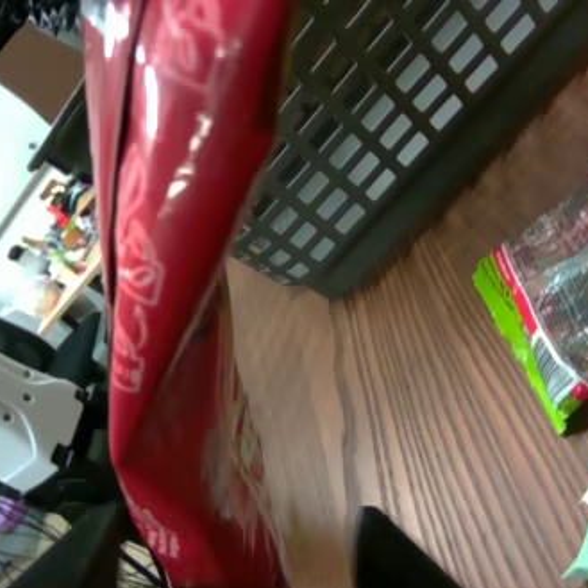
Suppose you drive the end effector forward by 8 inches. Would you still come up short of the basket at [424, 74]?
Yes.
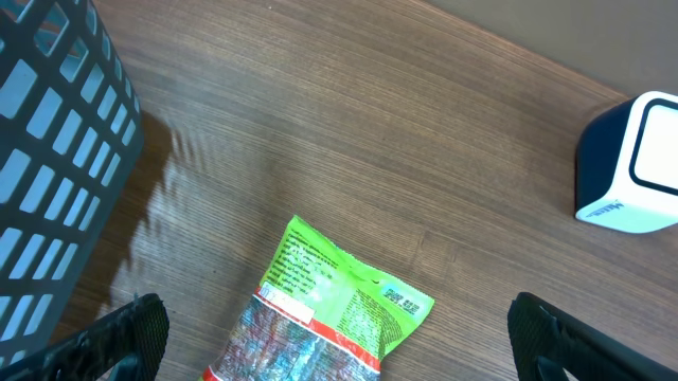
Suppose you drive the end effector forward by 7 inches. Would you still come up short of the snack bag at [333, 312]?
No.
